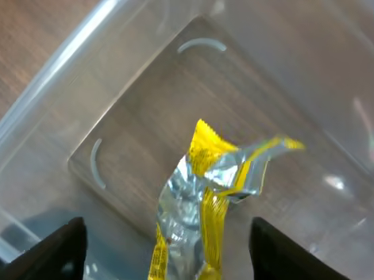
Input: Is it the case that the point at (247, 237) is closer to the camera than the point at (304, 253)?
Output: No
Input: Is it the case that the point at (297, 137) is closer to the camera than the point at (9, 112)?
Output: No
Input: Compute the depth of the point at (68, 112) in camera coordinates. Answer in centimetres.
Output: About 19.0 cm
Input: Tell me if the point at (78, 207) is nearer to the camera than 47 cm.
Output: Yes
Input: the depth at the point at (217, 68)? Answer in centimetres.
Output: About 20.9 cm
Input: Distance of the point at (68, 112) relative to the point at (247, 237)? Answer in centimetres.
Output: About 17.6 cm
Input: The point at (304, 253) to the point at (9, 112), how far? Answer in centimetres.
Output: About 20.3 cm
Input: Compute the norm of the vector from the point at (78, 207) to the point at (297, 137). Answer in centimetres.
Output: About 18.7 cm
